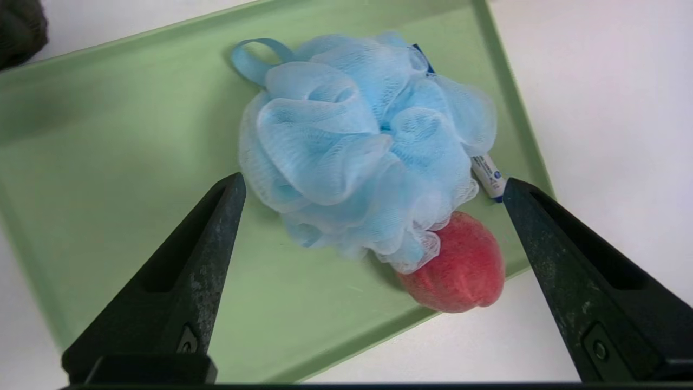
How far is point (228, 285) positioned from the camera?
25.6cm

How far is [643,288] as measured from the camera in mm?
74

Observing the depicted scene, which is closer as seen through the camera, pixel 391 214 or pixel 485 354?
pixel 391 214

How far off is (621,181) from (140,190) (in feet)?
1.35

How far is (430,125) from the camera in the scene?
0.582 feet

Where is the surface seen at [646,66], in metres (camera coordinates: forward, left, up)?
(0.330, -0.286, 0.124)

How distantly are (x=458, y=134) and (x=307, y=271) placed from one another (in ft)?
0.49

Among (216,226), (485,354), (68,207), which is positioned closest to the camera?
(216,226)

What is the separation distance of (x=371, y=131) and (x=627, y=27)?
32.6 cm

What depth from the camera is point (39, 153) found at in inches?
9.19

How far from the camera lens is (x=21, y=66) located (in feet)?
0.76

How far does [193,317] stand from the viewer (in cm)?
7.9

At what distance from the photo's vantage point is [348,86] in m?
0.17

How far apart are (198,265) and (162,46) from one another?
22.9 cm

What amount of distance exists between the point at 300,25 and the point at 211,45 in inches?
2.69

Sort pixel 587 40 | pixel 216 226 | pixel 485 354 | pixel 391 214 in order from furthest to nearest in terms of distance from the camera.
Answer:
pixel 587 40 → pixel 485 354 → pixel 391 214 → pixel 216 226

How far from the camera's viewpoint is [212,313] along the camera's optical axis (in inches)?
3.58

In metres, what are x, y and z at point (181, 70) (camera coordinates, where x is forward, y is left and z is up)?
(0.251, 0.119, 0.092)

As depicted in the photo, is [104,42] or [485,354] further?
[485,354]

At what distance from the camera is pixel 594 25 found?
32.0 centimetres

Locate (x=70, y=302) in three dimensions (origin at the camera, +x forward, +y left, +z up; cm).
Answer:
(23.6, 18.8, -7.2)

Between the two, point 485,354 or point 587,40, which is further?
point 587,40

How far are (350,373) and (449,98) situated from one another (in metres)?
0.22
